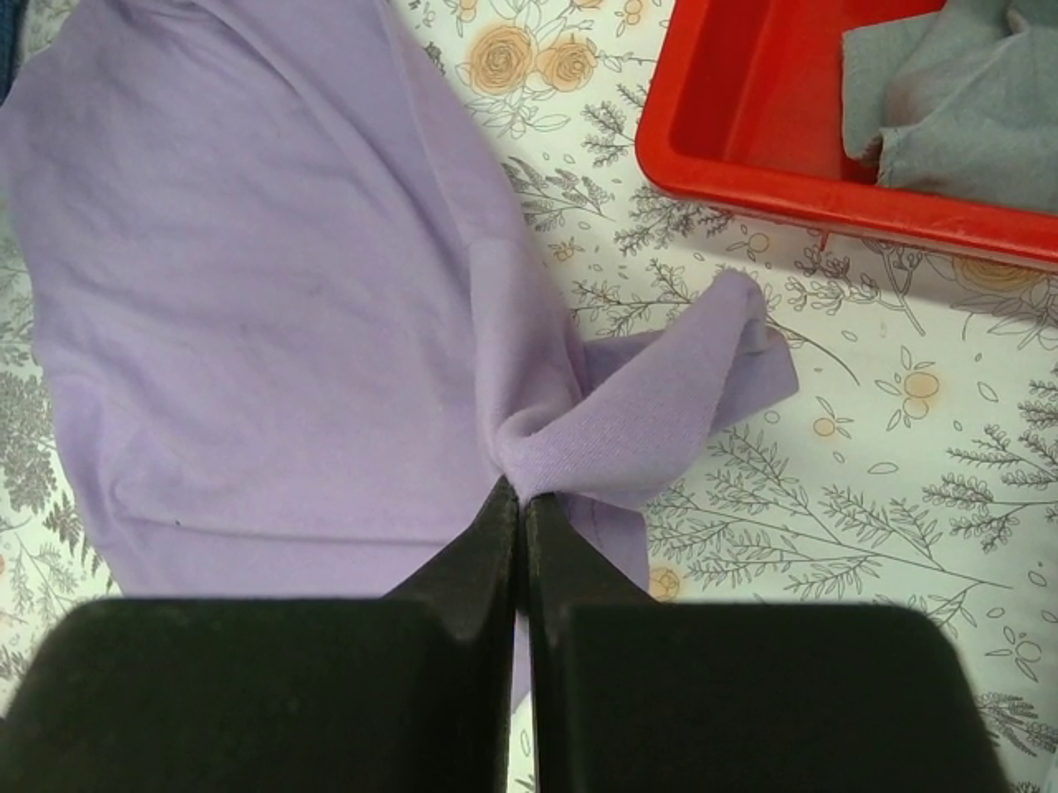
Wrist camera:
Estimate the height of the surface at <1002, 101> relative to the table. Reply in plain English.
It's 5.6 cm up.
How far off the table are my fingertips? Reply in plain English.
The tips are 17.7 cm up.
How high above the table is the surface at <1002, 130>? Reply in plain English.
It's 6.3 cm up.
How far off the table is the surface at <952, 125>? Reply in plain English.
It's 7.6 cm up.
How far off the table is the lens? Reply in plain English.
It's 31.6 cm up.
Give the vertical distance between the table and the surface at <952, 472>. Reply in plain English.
It's 0.0 cm up.
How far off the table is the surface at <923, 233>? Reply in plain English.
Its height is 7.6 cm.
